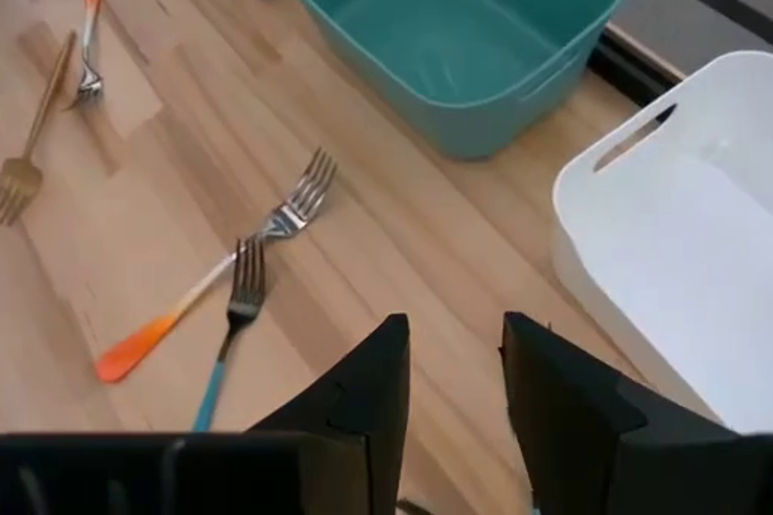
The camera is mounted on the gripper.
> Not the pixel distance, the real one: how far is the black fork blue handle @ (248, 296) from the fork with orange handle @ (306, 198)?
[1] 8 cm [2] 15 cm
[1] 8 cm
